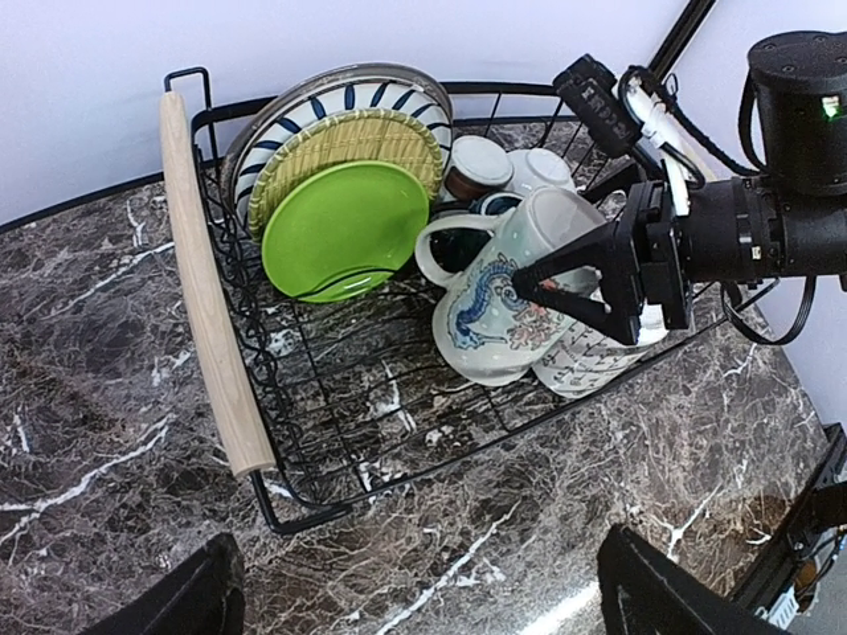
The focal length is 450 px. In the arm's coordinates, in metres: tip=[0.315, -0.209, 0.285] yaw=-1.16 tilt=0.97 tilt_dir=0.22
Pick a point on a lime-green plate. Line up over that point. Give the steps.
Lime-green plate: at (347, 228)
Going straight down, the gripper lands at: (331, 558)
Gap right in the picture ≈ -0.010 m (as if seen from straight overhead; perspective puts the point's pixel right of the landing spot)
Gap up in the picture ≈ 0.260 m
Picture right, in the arm's axes = (cos(yaw), sin(yaw)) = (cos(-1.16), sin(-1.16)) = (0.399, -0.917)
Picture up, in the arm's axes = (-sin(yaw), cos(yaw)) = (0.917, 0.399)
Move = gap right × picture right + gap up × picture up = -0.010 × (0.399, -0.917) + 0.260 × (0.917, 0.399) = (0.234, 0.113) m
Goal = tip + move = (0.315, -0.209) + (0.234, 0.113) = (0.549, -0.096) m
Length of the move = √(0.234² + 0.113²) = 0.260 m
Lined up already (within 0.02 m)? 0.260 ≥ 0.02, so no
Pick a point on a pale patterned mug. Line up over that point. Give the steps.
Pale patterned mug: at (496, 291)
Going straight down, the gripper lands at: (331, 558)
Gap right in the picture ≈ 0.085 m
Gap up in the picture ≈ 0.162 m
Picture right, in the arm's axes = (cos(yaw), sin(yaw)) = (cos(-1.16), sin(-1.16)) = (0.399, -0.917)
Picture up, in the arm's axes = (-sin(yaw), cos(yaw)) = (0.917, 0.399)
Move = gap right × picture right + gap up × picture up = 0.085 × (0.399, -0.917) + 0.162 × (0.917, 0.399) = (0.182, -0.013) m
Goal = tip + move = (0.315, -0.209) + (0.182, -0.013) = (0.497, -0.222) m
Length of the move = √(0.182² + (-0.013)²) = 0.182 m
Lined up already (within 0.02 m)? 0.182 ≥ 0.02, so no
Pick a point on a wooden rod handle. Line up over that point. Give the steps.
Wooden rod handle: at (199, 265)
Going straight down, the gripper lands at: (331, 558)
Gap right in the picture ≈ -0.086 m
Gap up in the picture ≈ 0.119 m
Picture right, in the arm's axes = (cos(yaw), sin(yaw)) = (cos(-1.16), sin(-1.16)) = (0.399, -0.917)
Picture up, in the arm's axes = (-sin(yaw), cos(yaw)) = (0.917, 0.399)
Move = gap right × picture right + gap up × picture up = -0.086 × (0.399, -0.917) + 0.119 × (0.917, 0.399) = (0.075, 0.126) m
Goal = tip + move = (0.315, -0.209) + (0.075, 0.126) = (0.390, -0.083) m
Length of the move = √(0.075² + 0.126²) = 0.147 m
Lined up already (within 0.02 m)? 0.147 ≥ 0.02, so no
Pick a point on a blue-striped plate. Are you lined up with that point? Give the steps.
Blue-striped plate: at (332, 105)
Going straight down, the gripper lands at: (331, 558)
Gap right in the picture ≈ -0.038 m
Gap up in the picture ≈ 0.294 m
Picture right, in the arm's axes = (cos(yaw), sin(yaw)) = (cos(-1.16), sin(-1.16)) = (0.399, -0.917)
Picture up, in the arm's axes = (-sin(yaw), cos(yaw)) = (0.917, 0.399)
Move = gap right × picture right + gap up × picture up = -0.038 × (0.399, -0.917) + 0.294 × (0.917, 0.399) = (0.254, 0.152) m
Goal = tip + move = (0.315, -0.209) + (0.254, 0.152) = (0.569, -0.057) m
Length of the move = √(0.254² + 0.152²) = 0.296 m
Lined up (within 0.02 m)? 0.296 ≥ 0.02, so no
